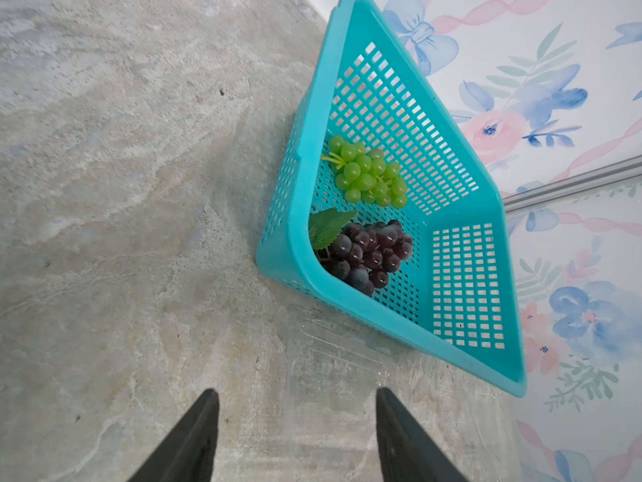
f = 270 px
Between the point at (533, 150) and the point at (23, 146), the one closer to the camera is the point at (23, 146).
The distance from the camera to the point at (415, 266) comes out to 41.2 centimetres.
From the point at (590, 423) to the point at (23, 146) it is 84.2 centimetres.
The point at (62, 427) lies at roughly 12.7 centimetres from the camera.
